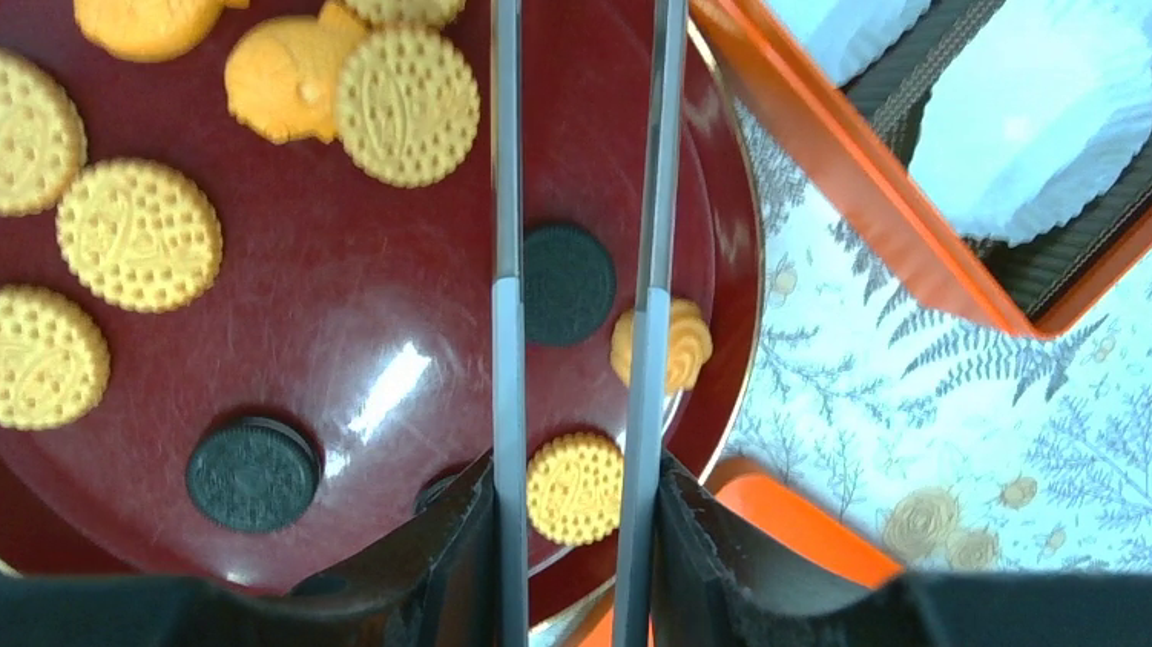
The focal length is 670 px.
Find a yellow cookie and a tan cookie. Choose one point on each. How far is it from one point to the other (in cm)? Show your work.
Yellow cookie: at (22, 345), depth ~ 21.9 cm
Tan cookie: at (138, 233), depth ~ 21.5 cm
Offset in the image plane ~ 5.6 cm
Depth offset = 21.9 - 21.5 = 0.4 cm
Distance = sqrt(offset in the image plane**2 + depth offset**2) = sqrt(5.6**2 + 0.4**2) = 5.6 cm
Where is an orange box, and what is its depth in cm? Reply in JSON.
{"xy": [821, 129], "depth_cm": 21.9}
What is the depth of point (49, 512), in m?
0.247
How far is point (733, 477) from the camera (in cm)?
29.1
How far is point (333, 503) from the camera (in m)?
0.268
